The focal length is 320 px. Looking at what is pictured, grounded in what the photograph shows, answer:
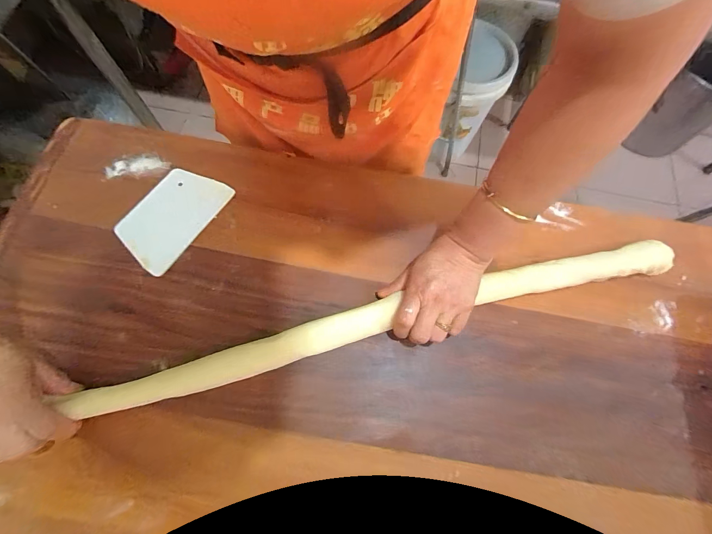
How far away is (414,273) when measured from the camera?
0.37 meters

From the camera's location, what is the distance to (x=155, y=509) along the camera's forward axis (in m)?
0.33

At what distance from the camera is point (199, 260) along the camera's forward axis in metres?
0.42

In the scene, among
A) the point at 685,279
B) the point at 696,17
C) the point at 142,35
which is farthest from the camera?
the point at 142,35

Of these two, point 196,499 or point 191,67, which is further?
point 191,67

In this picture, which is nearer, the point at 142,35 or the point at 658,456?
the point at 658,456

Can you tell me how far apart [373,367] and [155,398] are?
239 mm

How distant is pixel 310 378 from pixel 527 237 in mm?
343

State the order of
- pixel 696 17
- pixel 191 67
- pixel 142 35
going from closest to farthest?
pixel 696 17 < pixel 142 35 < pixel 191 67

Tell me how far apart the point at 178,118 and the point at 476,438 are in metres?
1.49

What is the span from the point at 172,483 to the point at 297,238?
0.31 meters

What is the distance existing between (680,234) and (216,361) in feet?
2.22

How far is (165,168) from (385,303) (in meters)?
0.37

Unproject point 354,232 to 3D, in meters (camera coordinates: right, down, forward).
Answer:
(-0.002, -0.048, 0.446)

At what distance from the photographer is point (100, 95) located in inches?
41.91

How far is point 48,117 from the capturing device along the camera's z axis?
1037 mm

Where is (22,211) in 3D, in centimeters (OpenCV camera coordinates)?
(-45.0, -7.4, 42.9)

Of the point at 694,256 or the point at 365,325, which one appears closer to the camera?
the point at 365,325

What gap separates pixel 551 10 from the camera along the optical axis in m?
0.61

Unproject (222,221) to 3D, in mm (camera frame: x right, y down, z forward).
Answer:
(-184, -62, 438)

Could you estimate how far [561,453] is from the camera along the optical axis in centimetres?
35.9

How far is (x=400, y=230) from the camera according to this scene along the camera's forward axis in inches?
17.60

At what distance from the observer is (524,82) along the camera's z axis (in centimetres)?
128.3
